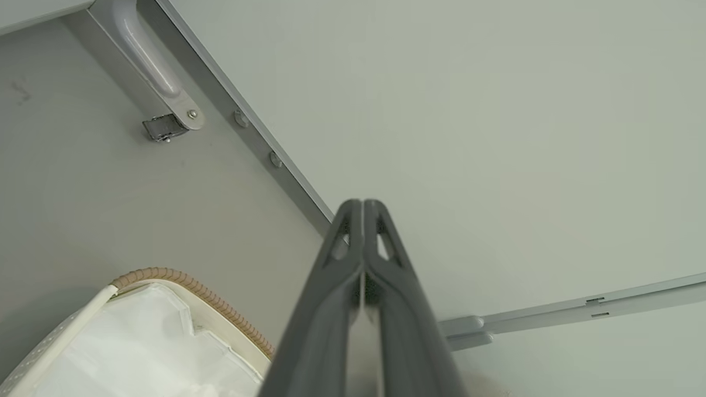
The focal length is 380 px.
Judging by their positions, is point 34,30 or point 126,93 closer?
point 34,30

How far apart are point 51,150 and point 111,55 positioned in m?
0.192

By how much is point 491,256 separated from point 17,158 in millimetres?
793

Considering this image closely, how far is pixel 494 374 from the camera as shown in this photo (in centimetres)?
104.7

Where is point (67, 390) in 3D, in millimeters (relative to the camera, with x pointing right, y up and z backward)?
(-271, -182, -347)

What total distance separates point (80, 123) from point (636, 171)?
2.779ft

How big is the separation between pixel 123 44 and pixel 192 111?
0.411 feet

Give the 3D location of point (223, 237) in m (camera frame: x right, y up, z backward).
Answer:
(-0.221, -0.067, -0.646)

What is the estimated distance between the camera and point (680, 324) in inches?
31.17

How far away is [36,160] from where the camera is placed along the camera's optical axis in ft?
1.462

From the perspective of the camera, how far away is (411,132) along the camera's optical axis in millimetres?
649

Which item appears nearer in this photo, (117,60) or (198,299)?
(198,299)

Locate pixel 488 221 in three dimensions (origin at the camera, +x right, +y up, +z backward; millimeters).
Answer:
(265, -44, -732)

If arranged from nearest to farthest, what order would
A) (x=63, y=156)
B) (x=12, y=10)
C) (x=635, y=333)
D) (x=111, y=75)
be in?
(x=12, y=10)
(x=63, y=156)
(x=111, y=75)
(x=635, y=333)

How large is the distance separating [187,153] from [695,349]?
1154 mm

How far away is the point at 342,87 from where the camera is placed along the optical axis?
62.4 centimetres

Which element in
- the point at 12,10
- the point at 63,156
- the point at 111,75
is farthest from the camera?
the point at 111,75

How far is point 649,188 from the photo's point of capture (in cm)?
61.7

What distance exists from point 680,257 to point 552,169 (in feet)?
1.071

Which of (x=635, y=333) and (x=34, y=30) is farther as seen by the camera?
(x=635, y=333)

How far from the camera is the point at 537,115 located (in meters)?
0.585

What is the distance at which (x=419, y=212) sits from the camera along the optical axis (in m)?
0.752

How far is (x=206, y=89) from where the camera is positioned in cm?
72.0
